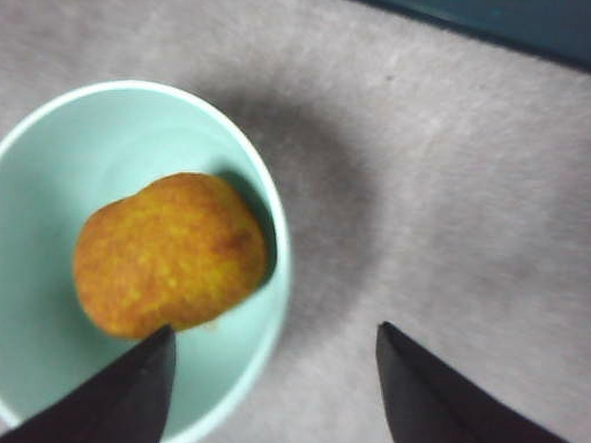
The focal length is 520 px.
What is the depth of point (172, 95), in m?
0.17
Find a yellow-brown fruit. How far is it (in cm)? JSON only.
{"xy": [170, 252], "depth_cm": 17.1}
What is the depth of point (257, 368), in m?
0.15
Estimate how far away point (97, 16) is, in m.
0.24
